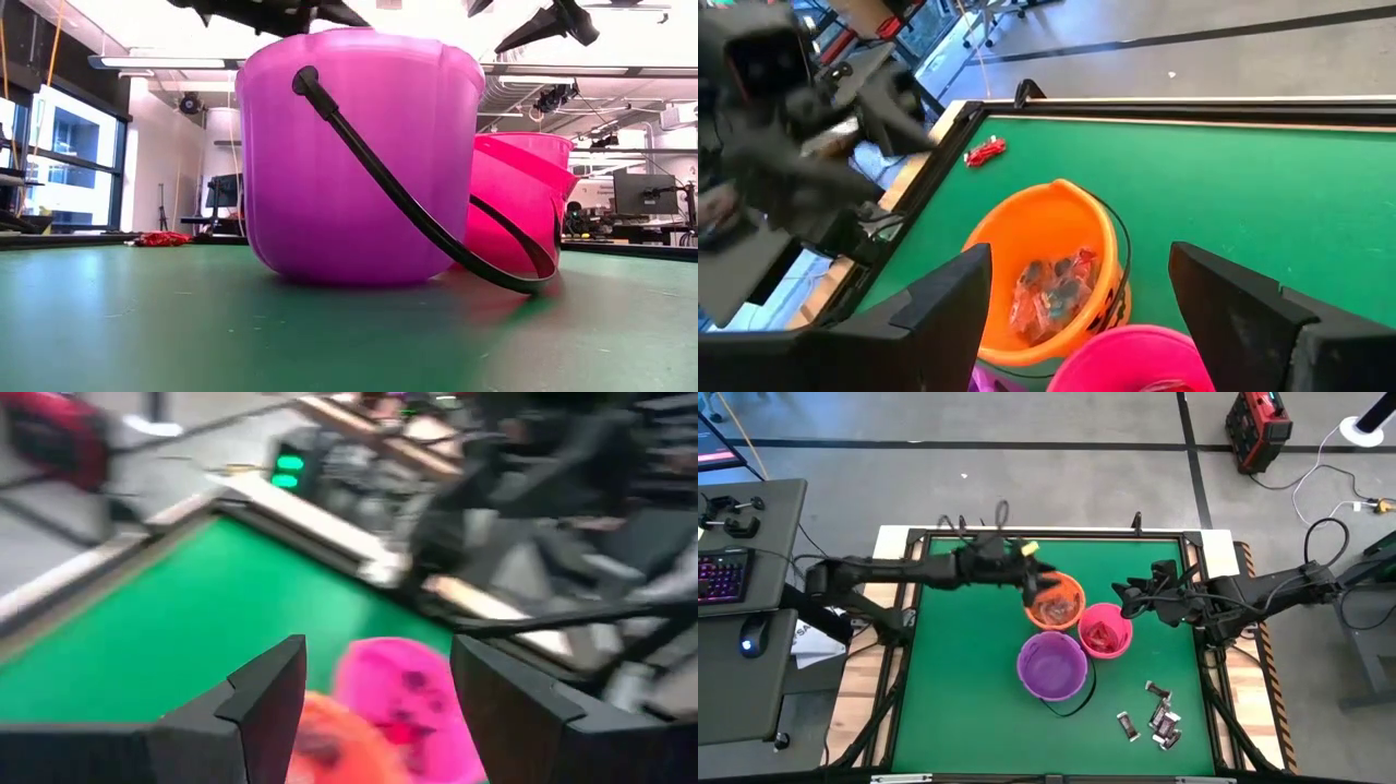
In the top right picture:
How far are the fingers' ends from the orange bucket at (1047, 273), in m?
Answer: about 0.265 meters
